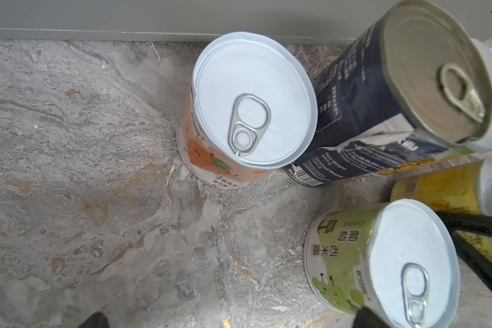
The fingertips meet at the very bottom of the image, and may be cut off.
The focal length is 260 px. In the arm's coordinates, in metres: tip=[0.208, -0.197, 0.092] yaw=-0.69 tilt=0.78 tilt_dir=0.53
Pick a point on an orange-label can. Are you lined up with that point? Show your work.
Orange-label can: pixel (253, 103)
Spot straight below the gripper: (185, 292)
Offset right in the picture ≈ 0.022 m
Offset up in the picture ≈ 0.097 m
Picture right, in the arm's axes = (cos(yaw), sin(yaw)) = (cos(-0.69), sin(-0.69)) = (0.771, -0.637)
Picture up, in the arm's axes = (-sin(yaw), cos(yaw)) = (0.637, 0.771)
Move = offset right × picture right + offset up × picture up = 0.022 × (0.771, -0.637) + 0.097 × (0.637, 0.771) = (0.079, 0.061) m
Goal = tip + move = (0.208, -0.197) + (0.079, 0.061) = (0.287, -0.136) m
Length of the move = √(0.079² + 0.061²) = 0.100 m
Lined up (within 0.02 m)? 0.100 ≥ 0.02, so no
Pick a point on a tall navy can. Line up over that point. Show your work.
Tall navy can: pixel (370, 95)
Spot straight below the gripper: (185, 292)
Offset right in the picture ≈ 0.068 m
Offset up in the picture ≈ 0.091 m
Picture right, in the arm's axes = (cos(yaw), sin(yaw)) = (cos(-0.69), sin(-0.69)) = (0.771, -0.637)
Picture up, in the arm's axes = (-sin(yaw), cos(yaw)) = (0.637, 0.771)
Move = offset right × picture right + offset up × picture up = 0.068 × (0.771, -0.637) + 0.091 × (0.637, 0.771) = (0.110, 0.027) m
Goal = tip + move = (0.208, -0.197) + (0.110, 0.027) = (0.318, -0.170) m
Length of the move = √(0.110² + 0.027²) = 0.113 m
Lined up already (within 0.02 m)? 0.113 ≥ 0.02, so no
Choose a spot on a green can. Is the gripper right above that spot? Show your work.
Green can: pixel (350, 254)
Spot straight below the gripper: (185, 292)
Offset right in the picture ≈ 0.087 m
Offset up in the picture ≈ 0.021 m
Picture right, in the arm's axes = (cos(yaw), sin(yaw)) = (cos(-0.69), sin(-0.69)) = (0.771, -0.637)
Picture up, in the arm's axes = (-sin(yaw), cos(yaw)) = (0.637, 0.771)
Move = offset right × picture right + offset up × picture up = 0.087 × (0.771, -0.637) + 0.021 × (0.637, 0.771) = (0.080, -0.039) m
Goal = tip + move = (0.208, -0.197) + (0.080, -0.039) = (0.288, -0.236) m
Length of the move = √(0.080² + (-0.039)²) = 0.089 m
Lined up (within 0.02 m)? 0.089 ≥ 0.02, so no
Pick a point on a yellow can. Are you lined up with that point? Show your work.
Yellow can: pixel (444, 193)
Spot straight below the gripper: (185, 292)
Offset right in the picture ≈ 0.183 m
Offset up in the picture ≈ 0.061 m
Picture right, in the arm's axes = (cos(yaw), sin(yaw)) = (cos(-0.69), sin(-0.69)) = (0.771, -0.637)
Picture up, in the arm's axes = (-sin(yaw), cos(yaw)) = (0.637, 0.771)
Move = offset right × picture right + offset up × picture up = 0.183 × (0.771, -0.637) + 0.061 × (0.637, 0.771) = (0.180, -0.070) m
Goal = tip + move = (0.208, -0.197) + (0.180, -0.070) = (0.388, -0.267) m
Length of the move = √(0.180² + (-0.070)²) = 0.193 m
Lined up (within 0.02 m)? 0.193 ≥ 0.02, so no
